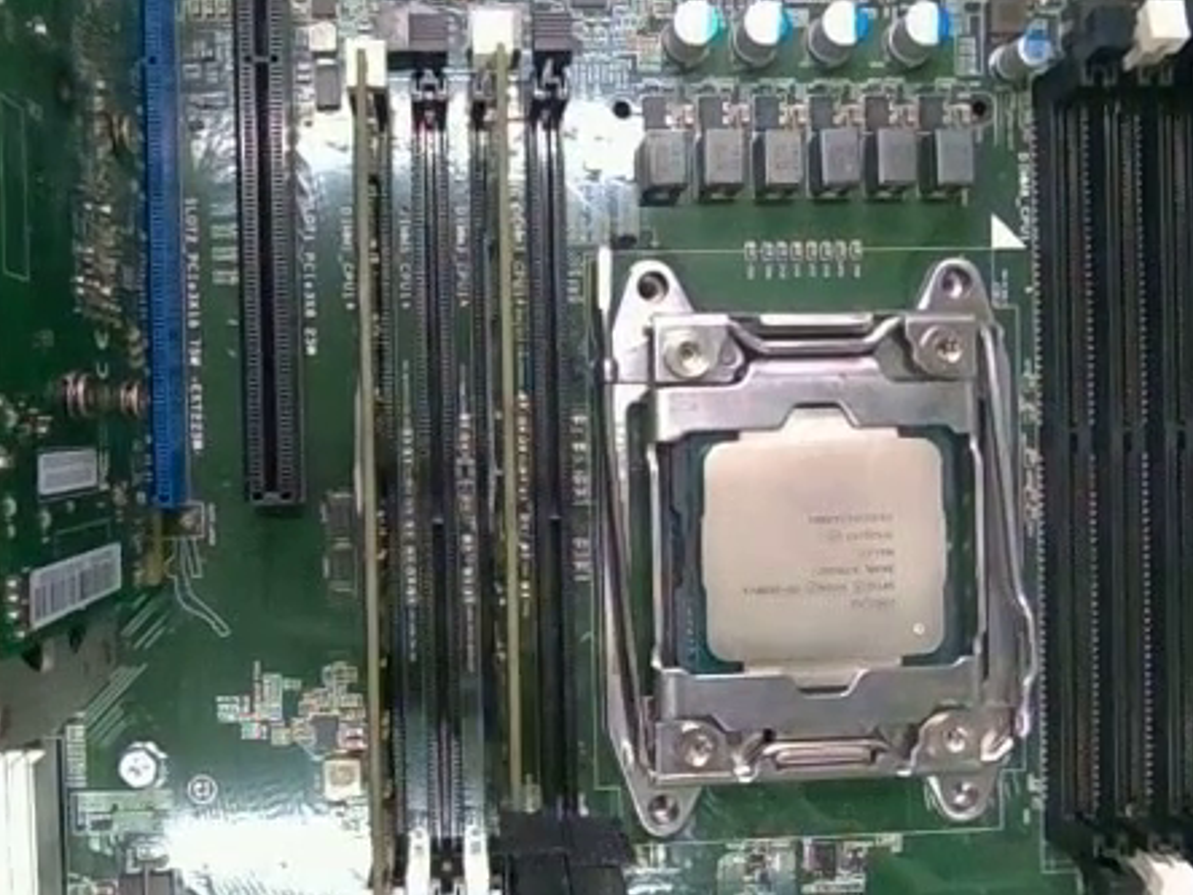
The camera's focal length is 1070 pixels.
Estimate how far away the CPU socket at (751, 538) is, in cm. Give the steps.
Actual size ≈ 7.6 cm
Edge pixels: (601, 545), (1020, 528)
Apparent size = sqrt((1020 - 601)^2 + (545 - 528)^2) = 419 px
Depth = focal length * actual size / apparent size = 1070 * 7.6 / 419 = 19.4 cm
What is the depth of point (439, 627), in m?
0.19
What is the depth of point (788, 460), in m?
0.19
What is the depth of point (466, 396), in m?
0.19
